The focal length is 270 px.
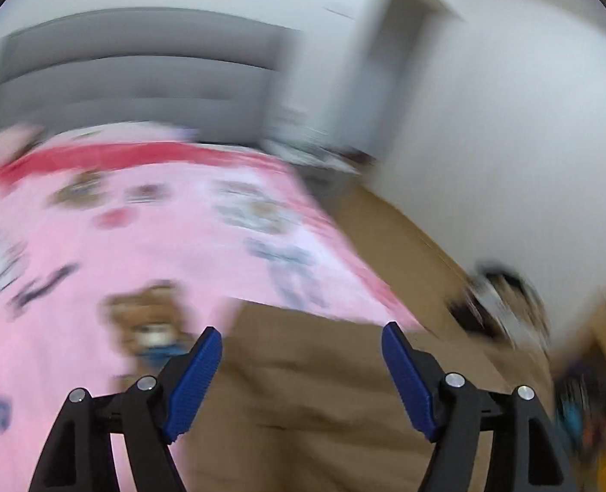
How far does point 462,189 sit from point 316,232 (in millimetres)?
1666

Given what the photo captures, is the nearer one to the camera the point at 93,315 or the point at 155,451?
the point at 155,451

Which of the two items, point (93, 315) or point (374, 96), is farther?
point (374, 96)

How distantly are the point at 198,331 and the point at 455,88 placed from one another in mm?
2351

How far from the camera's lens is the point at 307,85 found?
55.36 inches

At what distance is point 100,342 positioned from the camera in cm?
25.3

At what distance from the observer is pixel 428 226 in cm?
206.2

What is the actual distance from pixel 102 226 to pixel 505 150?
2167 millimetres

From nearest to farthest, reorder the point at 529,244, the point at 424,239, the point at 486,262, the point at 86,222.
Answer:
the point at 86,222 → the point at 529,244 → the point at 486,262 → the point at 424,239

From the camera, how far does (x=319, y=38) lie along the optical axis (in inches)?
47.98

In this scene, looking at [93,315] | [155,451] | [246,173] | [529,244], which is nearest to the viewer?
[155,451]

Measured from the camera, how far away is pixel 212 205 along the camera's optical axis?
58.8cm

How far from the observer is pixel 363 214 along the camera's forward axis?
2.089m

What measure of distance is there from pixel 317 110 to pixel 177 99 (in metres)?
0.912

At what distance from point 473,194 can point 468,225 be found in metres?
0.239

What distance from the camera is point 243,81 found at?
108.2cm

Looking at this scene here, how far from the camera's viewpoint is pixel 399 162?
2.219 meters

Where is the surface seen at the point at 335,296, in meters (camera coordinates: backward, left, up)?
(-0.481, -0.060, -0.092)

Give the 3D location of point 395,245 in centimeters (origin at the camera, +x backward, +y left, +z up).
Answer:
(-185.5, -67.5, 1.1)

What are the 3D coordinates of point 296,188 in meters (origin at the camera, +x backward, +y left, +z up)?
(-0.843, 0.021, 0.187)

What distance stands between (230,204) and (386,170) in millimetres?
2065

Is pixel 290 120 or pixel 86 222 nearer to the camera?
pixel 86 222

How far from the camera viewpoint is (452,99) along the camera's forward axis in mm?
1664
